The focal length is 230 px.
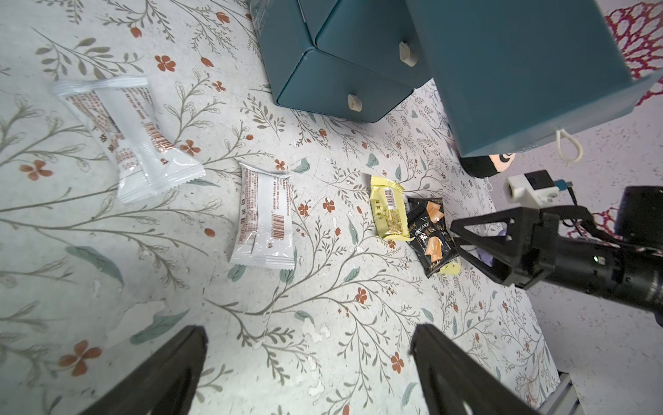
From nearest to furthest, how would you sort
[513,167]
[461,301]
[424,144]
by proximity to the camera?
[461,301]
[424,144]
[513,167]

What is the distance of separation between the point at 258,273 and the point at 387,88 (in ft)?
0.827

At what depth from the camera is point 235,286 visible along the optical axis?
0.567ft

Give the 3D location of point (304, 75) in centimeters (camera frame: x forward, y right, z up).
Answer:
(23.1, -1.1, 12.1)

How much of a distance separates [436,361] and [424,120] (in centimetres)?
52.1

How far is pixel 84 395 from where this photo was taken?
0.116 meters

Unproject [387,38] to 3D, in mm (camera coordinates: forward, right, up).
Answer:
(213, 67, 144)

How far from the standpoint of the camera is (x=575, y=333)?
1.622 feet

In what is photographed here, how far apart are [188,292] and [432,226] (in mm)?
296

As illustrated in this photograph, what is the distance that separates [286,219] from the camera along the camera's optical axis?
201 millimetres

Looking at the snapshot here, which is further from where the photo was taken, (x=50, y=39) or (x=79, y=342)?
(x=50, y=39)

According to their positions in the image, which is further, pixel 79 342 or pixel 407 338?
pixel 407 338

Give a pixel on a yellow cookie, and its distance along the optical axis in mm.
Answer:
[389, 208], 294 mm

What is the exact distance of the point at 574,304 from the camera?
1.635 feet

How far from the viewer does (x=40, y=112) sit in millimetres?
143

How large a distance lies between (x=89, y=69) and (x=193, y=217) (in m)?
0.123

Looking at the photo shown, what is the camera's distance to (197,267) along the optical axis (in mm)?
163

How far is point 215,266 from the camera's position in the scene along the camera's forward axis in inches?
6.69
